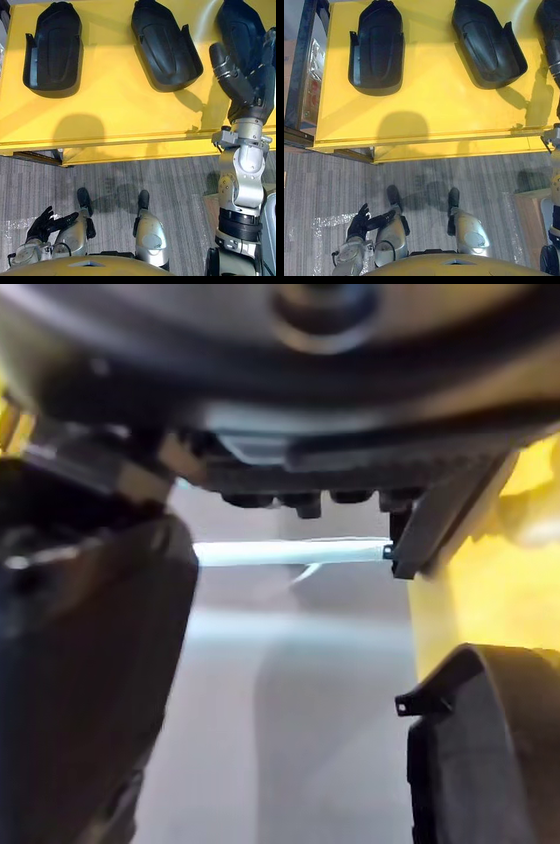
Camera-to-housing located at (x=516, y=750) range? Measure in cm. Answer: It's roughly 9.4 cm from the lens.
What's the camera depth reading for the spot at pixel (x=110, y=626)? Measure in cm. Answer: The spot at pixel (x=110, y=626) sits about 5.8 cm away.
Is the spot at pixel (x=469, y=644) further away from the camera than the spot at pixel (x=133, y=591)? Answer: yes
